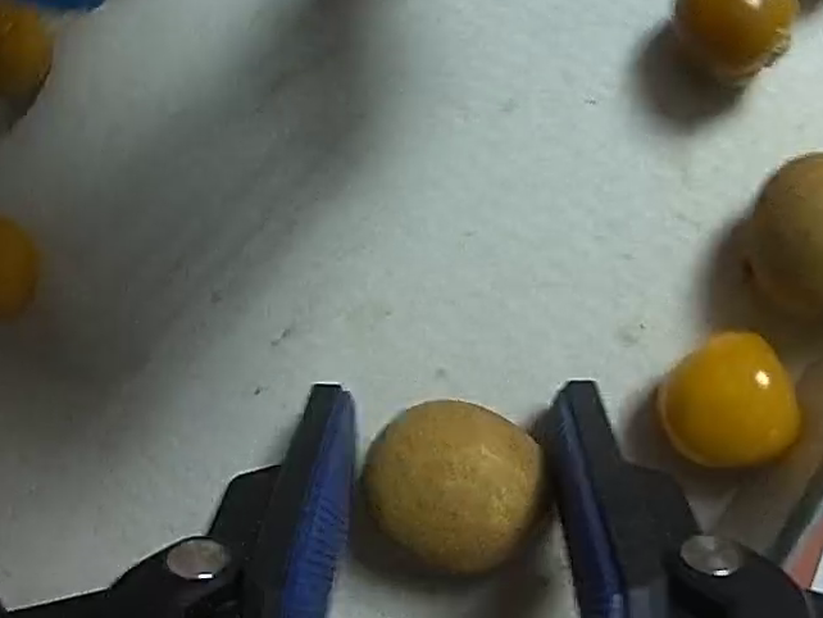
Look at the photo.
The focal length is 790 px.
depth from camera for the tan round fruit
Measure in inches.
~4.1 in
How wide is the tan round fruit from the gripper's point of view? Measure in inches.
~1.1 in
